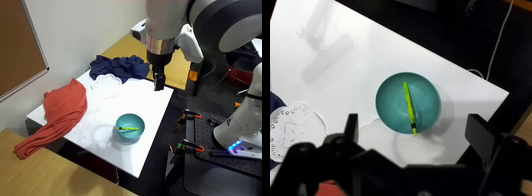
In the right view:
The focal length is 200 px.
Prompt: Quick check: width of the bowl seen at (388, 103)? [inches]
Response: For the bowl seen at (388, 103), the width is 6.8 in.

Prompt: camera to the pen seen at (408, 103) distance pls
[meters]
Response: Looking through the camera, the pen seen at (408, 103) is about 0.570 m away.

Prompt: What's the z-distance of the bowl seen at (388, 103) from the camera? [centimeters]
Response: Relative to the camera, the bowl seen at (388, 103) sits at a depth of 60.6 cm.

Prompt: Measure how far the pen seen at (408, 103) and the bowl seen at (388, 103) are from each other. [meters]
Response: The Euclidean distance from the pen seen at (408, 103) to the bowl seen at (388, 103) measures 0.065 m.

